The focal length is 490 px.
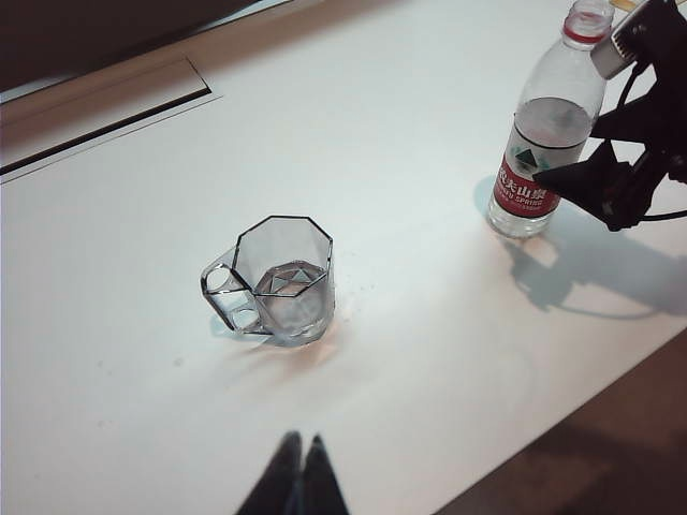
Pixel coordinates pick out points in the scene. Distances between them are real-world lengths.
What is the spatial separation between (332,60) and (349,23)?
9.6 cm

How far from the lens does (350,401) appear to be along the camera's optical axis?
0.420 m

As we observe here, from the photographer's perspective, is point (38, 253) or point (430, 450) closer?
point (430, 450)

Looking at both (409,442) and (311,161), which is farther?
(311,161)

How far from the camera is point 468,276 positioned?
1.596 ft

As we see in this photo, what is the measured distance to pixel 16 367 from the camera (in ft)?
1.483

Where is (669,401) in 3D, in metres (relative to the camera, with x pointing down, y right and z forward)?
(0.125, 0.277, 0.427)

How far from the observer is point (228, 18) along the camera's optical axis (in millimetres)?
763

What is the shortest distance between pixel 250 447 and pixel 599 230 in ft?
1.322

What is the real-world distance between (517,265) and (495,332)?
0.080 m

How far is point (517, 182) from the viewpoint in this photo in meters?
0.449

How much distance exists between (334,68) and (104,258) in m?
0.393

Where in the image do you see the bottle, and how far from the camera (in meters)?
[542, 138], 0.402 meters

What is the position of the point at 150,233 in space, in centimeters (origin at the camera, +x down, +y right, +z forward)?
(-2.8, -22.0, 53.4)

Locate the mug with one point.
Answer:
(281, 281)

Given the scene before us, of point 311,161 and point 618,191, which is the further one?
point 311,161

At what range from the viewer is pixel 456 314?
46.3 centimetres

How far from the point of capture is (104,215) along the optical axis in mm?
551

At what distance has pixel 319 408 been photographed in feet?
1.373
